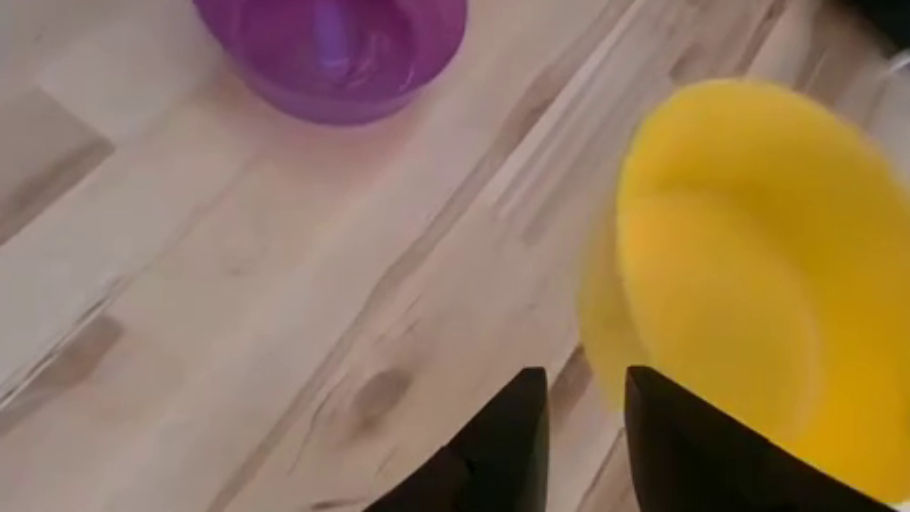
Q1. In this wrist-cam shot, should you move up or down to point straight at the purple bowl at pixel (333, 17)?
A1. Nudge it up.

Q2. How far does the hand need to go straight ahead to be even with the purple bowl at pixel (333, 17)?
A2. The purple bowl at pixel (333, 17) is 9.7 in ahead.

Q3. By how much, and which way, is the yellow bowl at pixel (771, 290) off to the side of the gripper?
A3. My estimate is 2.6 in to the right.

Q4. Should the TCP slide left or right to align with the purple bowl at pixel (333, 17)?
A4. Confirmed: left.

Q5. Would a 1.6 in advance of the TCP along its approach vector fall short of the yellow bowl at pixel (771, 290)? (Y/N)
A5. Y

